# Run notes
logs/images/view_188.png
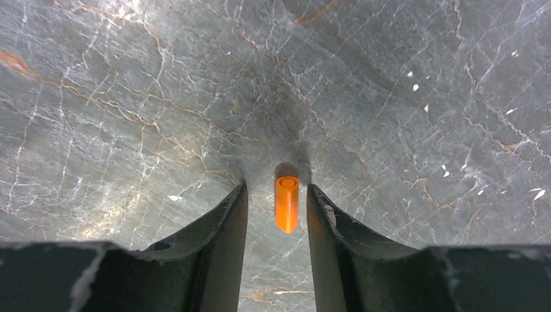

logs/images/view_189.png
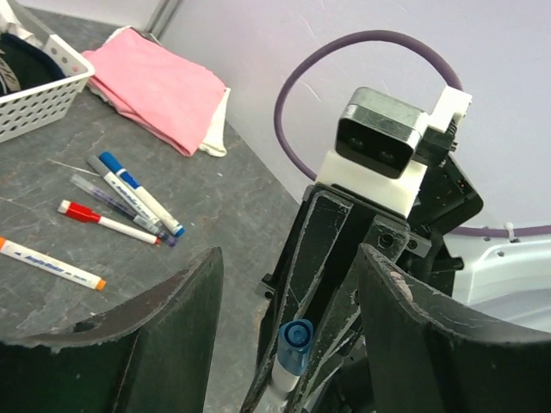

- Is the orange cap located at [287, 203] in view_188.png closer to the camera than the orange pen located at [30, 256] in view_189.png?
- yes
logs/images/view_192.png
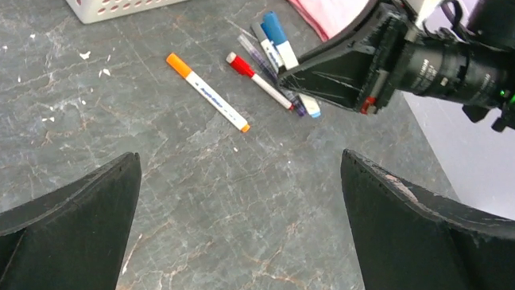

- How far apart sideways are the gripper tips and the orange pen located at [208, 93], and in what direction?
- left 3.8 cm
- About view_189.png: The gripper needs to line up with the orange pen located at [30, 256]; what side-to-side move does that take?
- left 23.9 cm
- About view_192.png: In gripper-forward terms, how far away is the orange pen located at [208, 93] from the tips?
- 18.8 cm
